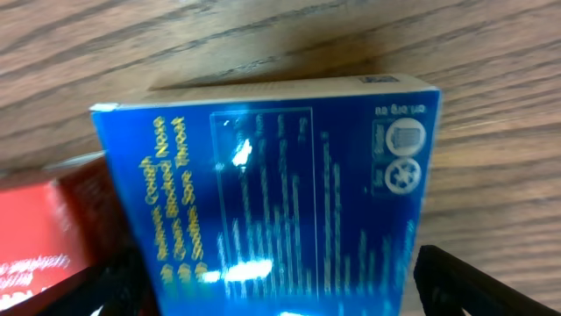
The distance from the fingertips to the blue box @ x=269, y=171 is 1.6 in.
